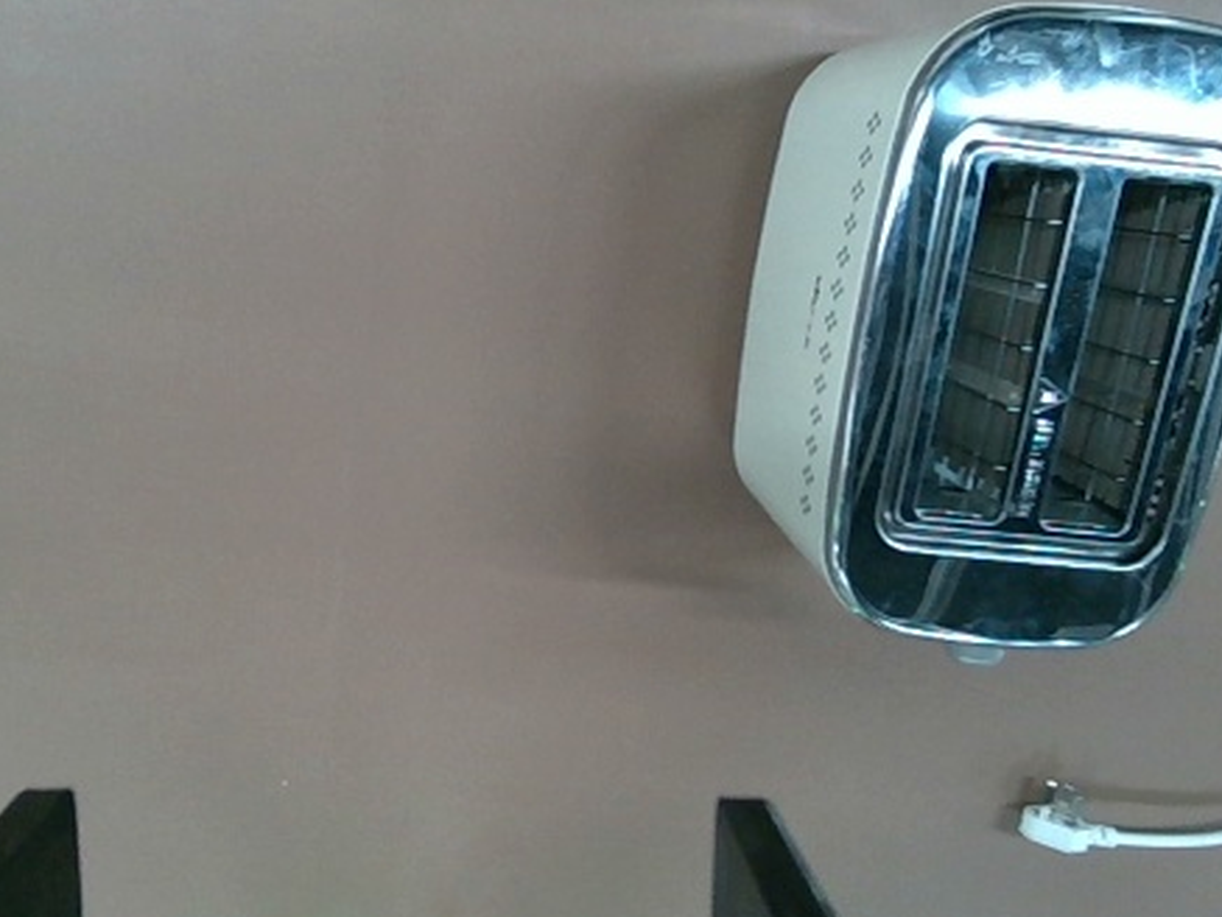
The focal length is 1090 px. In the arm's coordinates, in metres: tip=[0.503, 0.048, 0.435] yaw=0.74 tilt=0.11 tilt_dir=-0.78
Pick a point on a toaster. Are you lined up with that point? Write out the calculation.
Toaster: pixel (1033, 199)
Going straight down, the gripper lands at: (444, 358)
Error right in the picture ~ 0.232 m
Error up in the picture ~ 0.086 m
Picture right, in the arm's axes = (cos(yaw), sin(yaw)) = (cos(0.74), sin(0.74)) = (0.738, 0.674)
Picture up, in the arm's axes = (-sin(yaw), cos(yaw)) = (-0.674, 0.738)
Move = error right * picture right + error up * picture up = 0.232 * (0.738, 0.674) + 0.086 * (-0.674, 0.738) = (0.113, 0.220) m
Target = tip + move = (0.503, 0.048) + (0.113, 0.220) = (0.616, 0.268) m
Length of the move = sqrt(0.113**2 + 0.220**2) = 0.247 m
Lined up (within 0.02 m)? 0.247 >= 0.02, so no
